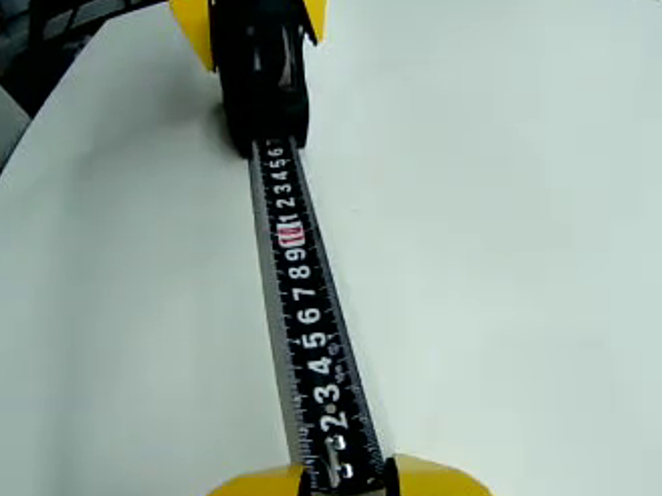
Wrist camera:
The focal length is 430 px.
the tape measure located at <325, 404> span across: 25 millimeters
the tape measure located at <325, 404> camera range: 130 millimeters
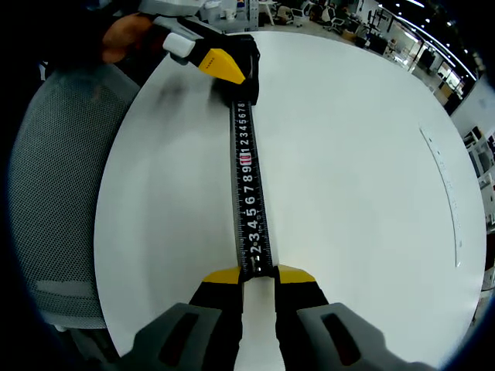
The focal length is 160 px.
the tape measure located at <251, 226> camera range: 126 millimeters
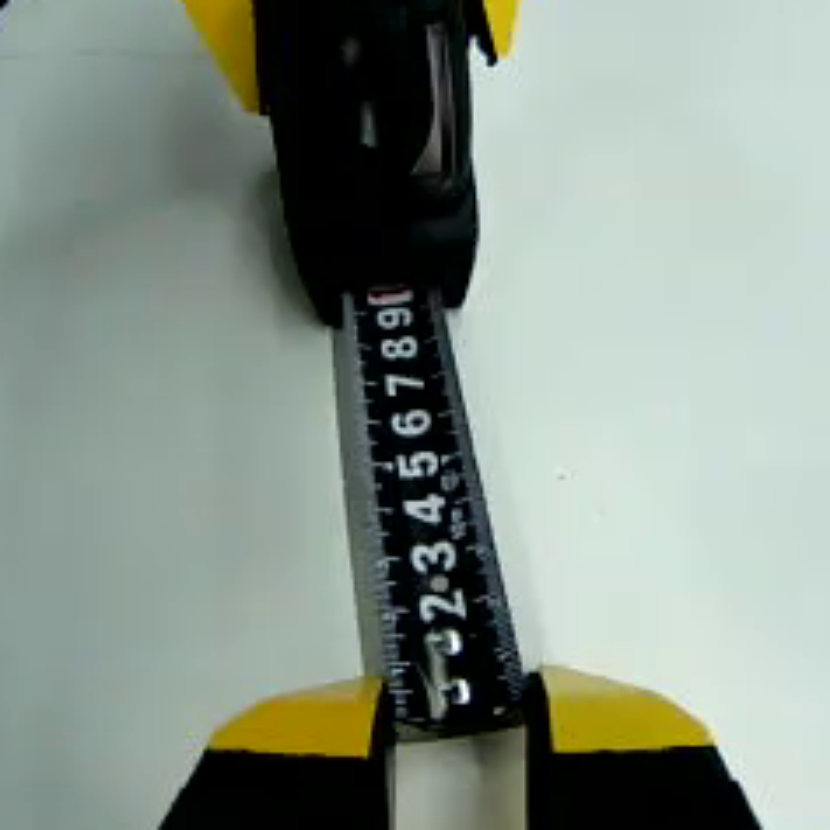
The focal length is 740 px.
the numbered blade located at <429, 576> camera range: 130 millimeters
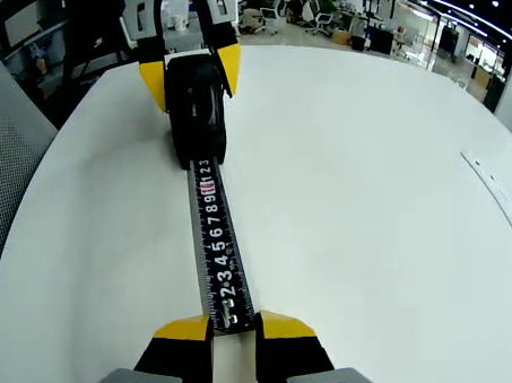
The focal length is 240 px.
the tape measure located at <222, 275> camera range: 133 millimeters
